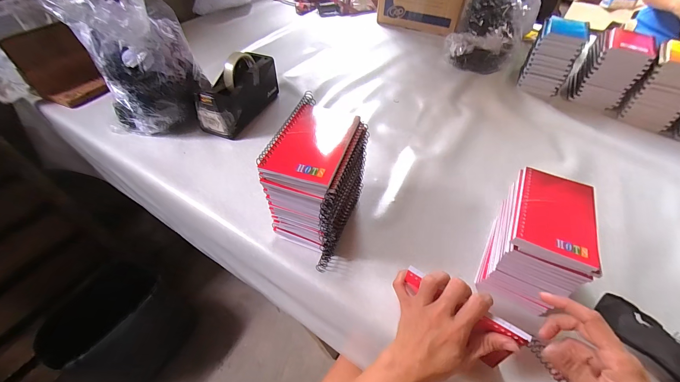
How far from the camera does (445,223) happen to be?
47.3 centimetres

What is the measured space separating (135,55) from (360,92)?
45.8cm

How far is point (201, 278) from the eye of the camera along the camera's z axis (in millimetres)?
1104

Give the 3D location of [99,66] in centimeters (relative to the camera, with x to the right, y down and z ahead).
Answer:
(-42.1, -21.8, 50.6)

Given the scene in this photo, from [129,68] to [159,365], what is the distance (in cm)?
91.5

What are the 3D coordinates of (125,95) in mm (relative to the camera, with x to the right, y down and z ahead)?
(-389, -174, 526)

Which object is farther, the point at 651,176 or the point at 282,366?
the point at 282,366

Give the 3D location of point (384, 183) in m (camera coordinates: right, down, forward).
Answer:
(0.082, -0.015, 0.531)

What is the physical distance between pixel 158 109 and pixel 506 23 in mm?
828

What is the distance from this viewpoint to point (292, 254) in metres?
0.423

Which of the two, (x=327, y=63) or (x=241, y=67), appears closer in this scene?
(x=241, y=67)

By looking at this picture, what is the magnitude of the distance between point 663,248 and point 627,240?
0.169 ft

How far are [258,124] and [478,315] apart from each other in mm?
543

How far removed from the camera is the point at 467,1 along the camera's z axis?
829 millimetres

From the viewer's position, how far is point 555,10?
1709mm

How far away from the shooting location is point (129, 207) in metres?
1.057

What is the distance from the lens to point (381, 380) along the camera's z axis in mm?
301

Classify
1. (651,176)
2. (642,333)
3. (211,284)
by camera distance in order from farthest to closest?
(211,284) → (651,176) → (642,333)

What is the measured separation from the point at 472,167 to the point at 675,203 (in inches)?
13.12

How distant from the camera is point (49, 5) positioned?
0.425m

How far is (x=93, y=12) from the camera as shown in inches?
16.35

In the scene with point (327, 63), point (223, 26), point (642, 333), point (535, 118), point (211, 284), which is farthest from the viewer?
point (211, 284)

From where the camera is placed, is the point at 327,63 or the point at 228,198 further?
the point at 327,63
